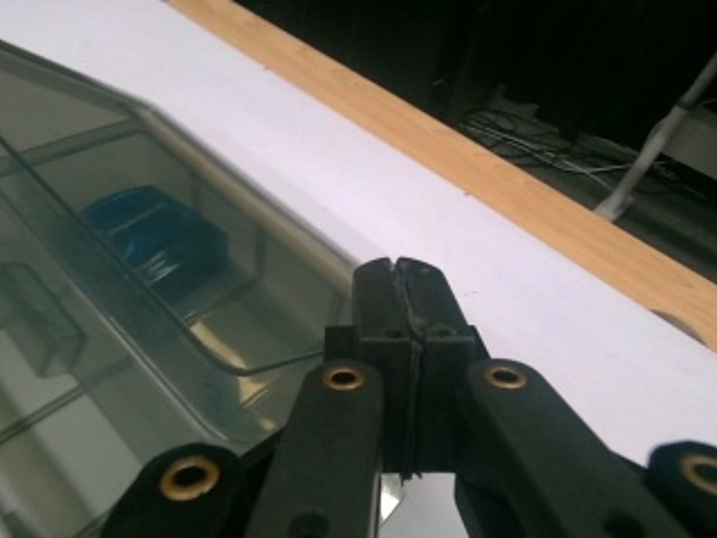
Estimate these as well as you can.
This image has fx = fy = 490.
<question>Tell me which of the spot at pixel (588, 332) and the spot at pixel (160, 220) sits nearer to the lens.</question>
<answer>Going with the spot at pixel (160, 220).</answer>
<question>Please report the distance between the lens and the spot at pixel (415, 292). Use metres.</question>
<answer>Somewhere near 0.094 m.</answer>
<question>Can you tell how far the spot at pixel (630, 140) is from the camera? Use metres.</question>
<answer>I'd say 1.858 m.</answer>
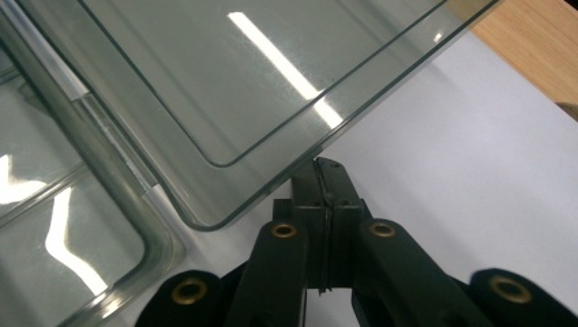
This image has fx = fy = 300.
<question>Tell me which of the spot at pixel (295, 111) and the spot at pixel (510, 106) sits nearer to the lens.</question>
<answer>Going with the spot at pixel (295, 111).</answer>
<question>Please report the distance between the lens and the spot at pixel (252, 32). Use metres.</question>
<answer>Somewhere near 0.133 m.</answer>
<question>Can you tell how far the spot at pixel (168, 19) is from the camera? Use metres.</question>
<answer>I'd say 0.130 m.</answer>
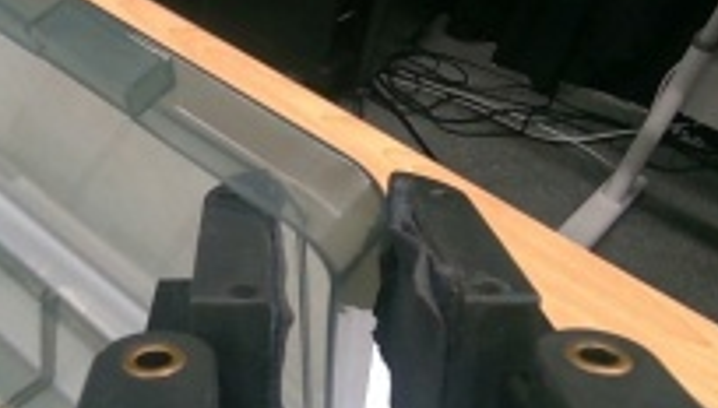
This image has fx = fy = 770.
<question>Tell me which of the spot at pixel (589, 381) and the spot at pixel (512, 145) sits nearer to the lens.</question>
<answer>Going with the spot at pixel (589, 381).</answer>
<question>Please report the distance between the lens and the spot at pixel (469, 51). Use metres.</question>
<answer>Somewhere near 2.129 m.</answer>
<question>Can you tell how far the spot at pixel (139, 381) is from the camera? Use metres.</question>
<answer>I'd say 0.064 m.</answer>
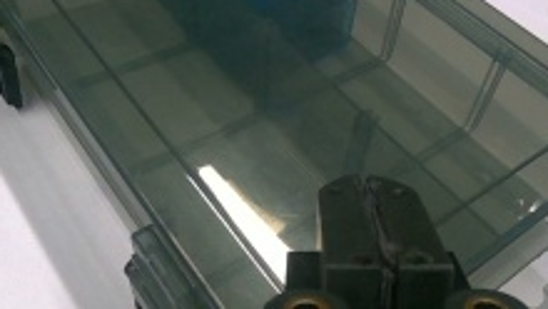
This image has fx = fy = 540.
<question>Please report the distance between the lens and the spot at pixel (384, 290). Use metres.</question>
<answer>Somewhere near 0.077 m.</answer>
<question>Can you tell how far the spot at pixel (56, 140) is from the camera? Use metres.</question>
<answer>I'd say 0.192 m.</answer>
